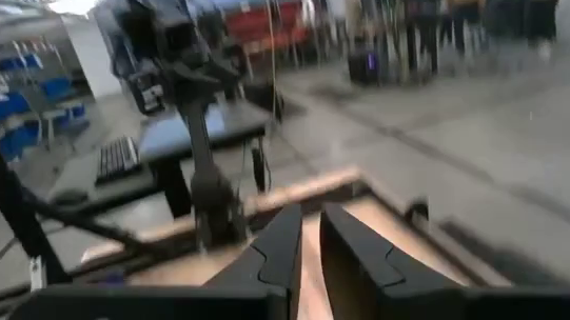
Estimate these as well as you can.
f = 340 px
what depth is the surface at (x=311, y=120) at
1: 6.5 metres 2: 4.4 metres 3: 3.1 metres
2: 4.4 metres
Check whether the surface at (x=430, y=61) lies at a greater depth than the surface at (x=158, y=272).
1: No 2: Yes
2: Yes
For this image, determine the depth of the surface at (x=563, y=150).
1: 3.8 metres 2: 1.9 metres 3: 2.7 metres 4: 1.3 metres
3: 2.7 metres
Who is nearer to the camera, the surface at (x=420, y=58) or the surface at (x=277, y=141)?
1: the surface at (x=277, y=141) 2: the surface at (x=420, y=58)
1: the surface at (x=277, y=141)
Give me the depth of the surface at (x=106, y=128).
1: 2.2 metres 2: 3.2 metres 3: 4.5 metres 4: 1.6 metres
3: 4.5 metres
